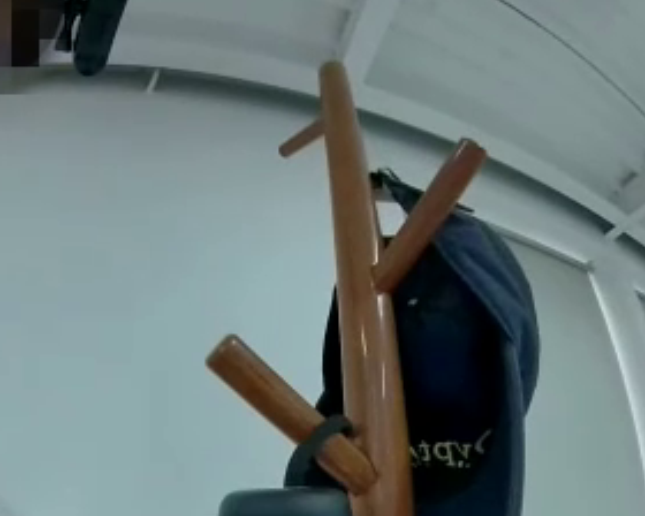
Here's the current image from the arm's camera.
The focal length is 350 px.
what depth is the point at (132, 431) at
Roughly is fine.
I'd estimate 59 cm.
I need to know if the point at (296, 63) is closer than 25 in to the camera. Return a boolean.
false
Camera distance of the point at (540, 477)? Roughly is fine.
104 cm from the camera.
